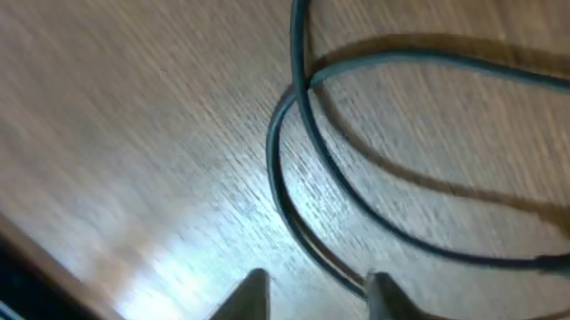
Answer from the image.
If you measured straight from the point at 280,156 to the point at 85,300 with a ruler, what would you get, in inches? Number only. -> 6.4
Is the point at 85,300 in front of the point at 99,64, as seen from the camera? -> no
For my depth test, please say which of the point at 20,196 and the point at 280,156 is the farther object. -> point at 20,196
i need the depth for the point at 447,161
Report lengths in inches. Number only. -> 5.3
How much distance lies between the point at 447,161 and the point at 396,89, point to point, in inches? Number only. -> 1.3
distance from camera to the point at 396,89, in inches? Number only. -> 5.0
camera to the point at 290,121 distance pls
Report lengths in inches. Number only. -> 5.6
